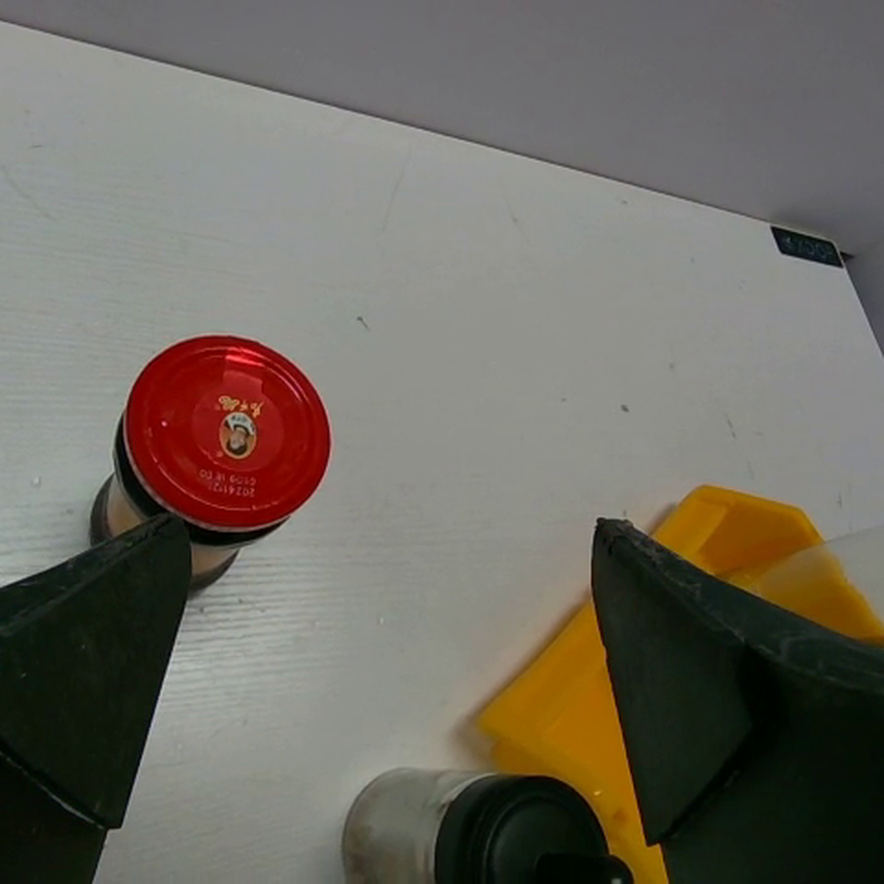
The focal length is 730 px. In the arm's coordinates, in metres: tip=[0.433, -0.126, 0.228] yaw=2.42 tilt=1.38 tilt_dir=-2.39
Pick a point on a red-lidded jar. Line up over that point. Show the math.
Red-lidded jar: at (220, 446)
Where the gripper would land: (173, 680)
Gap right in the image ≈ -0.020 m, ignoring height (the point only appears right of the landing spot because of the viewpoint)
Gap up in the image ≈ 0.050 m
Image right, in the arm's axes = (cos(yaw), sin(yaw)) = (cos(2.42), sin(2.42)) = (-0.751, 0.661)
Image up, in the arm's axes = (-sin(yaw), cos(yaw)) = (-0.661, -0.751)
Move = gap right · image right + gap up · image up = -0.020 · (-0.751, 0.661) + 0.050 · (-0.661, -0.751) = (-0.018, -0.051) m
New position = tip + move = (0.433, -0.126) + (-0.018, -0.051) = (0.415, -0.177) m
Distance to move = √((-0.018)² + (-0.051)²) = 0.054 m
Lined up before the move (within 0.02 m)? 0.054 ≥ 0.02, so no
